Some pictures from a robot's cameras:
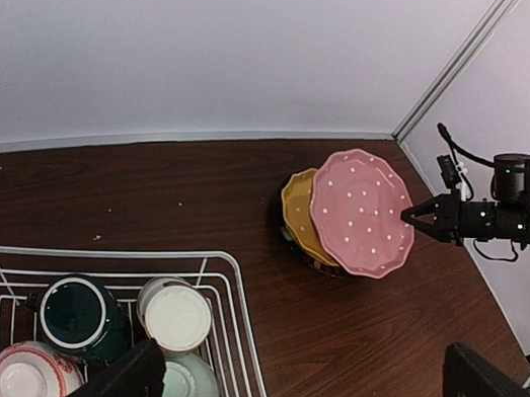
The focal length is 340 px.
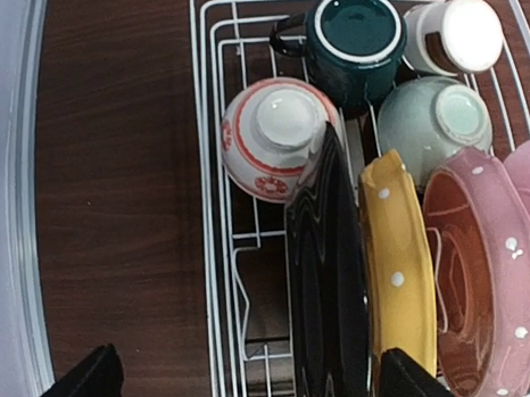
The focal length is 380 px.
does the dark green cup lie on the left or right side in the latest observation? right
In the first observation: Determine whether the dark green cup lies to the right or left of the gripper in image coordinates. left
